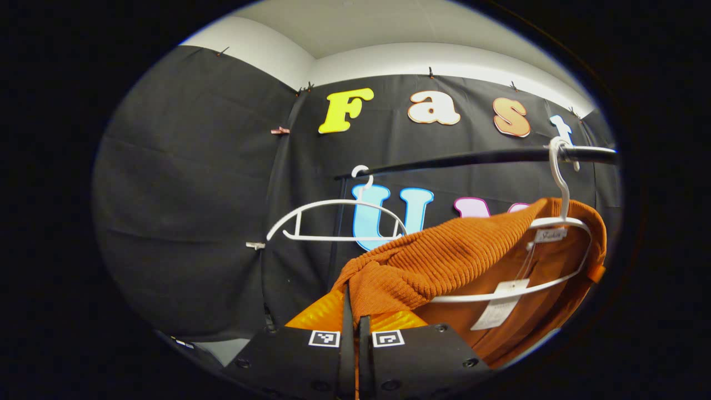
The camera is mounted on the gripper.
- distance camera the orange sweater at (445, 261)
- 4 inches
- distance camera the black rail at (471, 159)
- 7 inches
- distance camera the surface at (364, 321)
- 3 inches
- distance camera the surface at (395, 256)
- 5 inches
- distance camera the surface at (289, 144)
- 38 inches
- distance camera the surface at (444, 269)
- 4 inches
